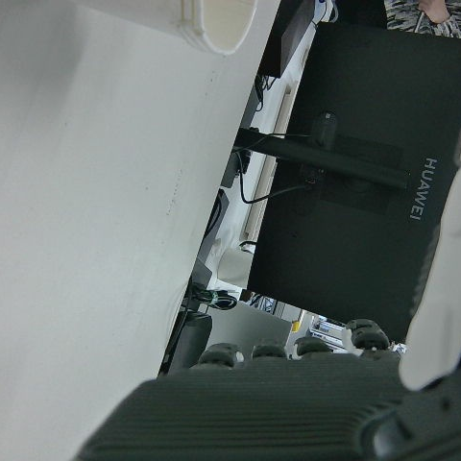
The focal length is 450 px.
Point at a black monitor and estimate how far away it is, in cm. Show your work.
Pixel: (343, 245)
Opposite edges: (322, 314), (405, 33)
Size in the image = √((405 − 322)² + (314 − 33)²) = 293 px
Physical size ≈ 52.5 cm
Depth = focal length × physical size / size in the image = 450 × 52.5 / 293 = 80.6 cm
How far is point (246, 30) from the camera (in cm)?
26.9
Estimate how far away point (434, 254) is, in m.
0.10
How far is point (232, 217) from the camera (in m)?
1.02
